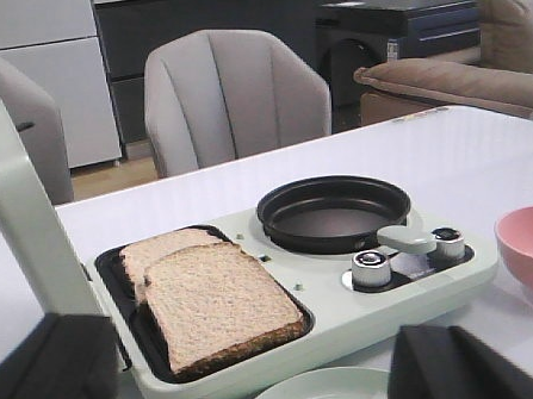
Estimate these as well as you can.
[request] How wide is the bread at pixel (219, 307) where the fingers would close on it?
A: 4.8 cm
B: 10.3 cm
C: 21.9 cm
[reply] B
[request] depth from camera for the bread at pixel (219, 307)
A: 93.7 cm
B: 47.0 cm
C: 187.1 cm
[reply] B
